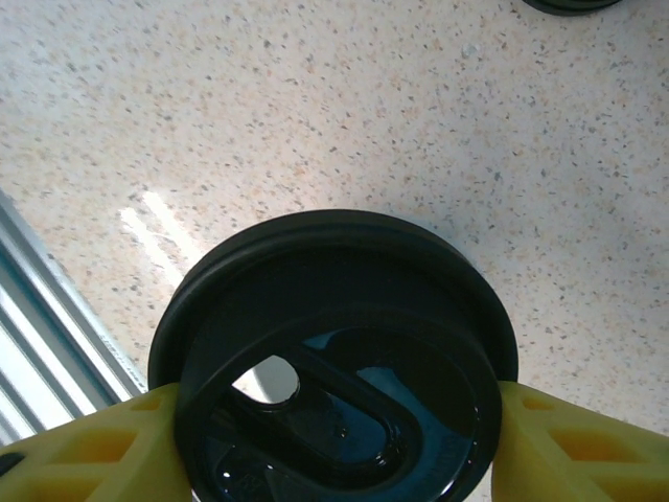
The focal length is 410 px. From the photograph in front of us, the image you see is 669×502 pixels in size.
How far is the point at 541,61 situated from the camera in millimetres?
229

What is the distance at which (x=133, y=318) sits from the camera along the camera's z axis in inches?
10.36

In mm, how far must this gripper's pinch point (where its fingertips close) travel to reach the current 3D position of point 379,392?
13

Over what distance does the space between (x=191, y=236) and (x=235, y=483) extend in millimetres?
191

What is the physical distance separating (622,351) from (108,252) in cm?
32.2

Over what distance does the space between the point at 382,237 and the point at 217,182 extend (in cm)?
19.2

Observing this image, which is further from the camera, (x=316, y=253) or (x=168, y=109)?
(x=168, y=109)

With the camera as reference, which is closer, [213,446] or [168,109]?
[213,446]

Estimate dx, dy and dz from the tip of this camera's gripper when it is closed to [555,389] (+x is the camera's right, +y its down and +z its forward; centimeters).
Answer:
(13.2, 4.7, 15.4)

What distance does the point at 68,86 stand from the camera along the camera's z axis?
25.0 centimetres

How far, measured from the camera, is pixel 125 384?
0.875ft

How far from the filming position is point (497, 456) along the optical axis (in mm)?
88

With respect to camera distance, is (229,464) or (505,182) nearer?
(229,464)

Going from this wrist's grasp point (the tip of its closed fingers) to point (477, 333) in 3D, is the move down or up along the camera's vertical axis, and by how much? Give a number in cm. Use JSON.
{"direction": "up", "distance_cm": 1.7}

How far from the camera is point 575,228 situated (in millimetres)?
237

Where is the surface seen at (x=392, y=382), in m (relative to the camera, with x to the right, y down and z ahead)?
(0.012, 0.026, 0.083)

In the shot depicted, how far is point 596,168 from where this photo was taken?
0.762ft

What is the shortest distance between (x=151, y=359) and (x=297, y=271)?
0.04 metres

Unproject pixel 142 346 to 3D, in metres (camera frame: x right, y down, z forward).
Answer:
(-0.126, 0.059, 0.264)

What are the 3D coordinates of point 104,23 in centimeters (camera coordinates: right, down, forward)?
(-14.0, -14.0, 24.5)

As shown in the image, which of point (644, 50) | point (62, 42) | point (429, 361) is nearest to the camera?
point (429, 361)

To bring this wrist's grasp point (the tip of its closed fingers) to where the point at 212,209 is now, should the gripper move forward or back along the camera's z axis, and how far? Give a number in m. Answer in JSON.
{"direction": "forward", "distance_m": 0.159}

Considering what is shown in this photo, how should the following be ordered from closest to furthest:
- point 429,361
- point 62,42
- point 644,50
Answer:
point 429,361
point 644,50
point 62,42

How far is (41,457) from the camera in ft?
0.21

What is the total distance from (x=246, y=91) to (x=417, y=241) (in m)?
0.20

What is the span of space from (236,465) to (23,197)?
10.39 inches

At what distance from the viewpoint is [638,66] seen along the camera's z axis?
22.5 centimetres
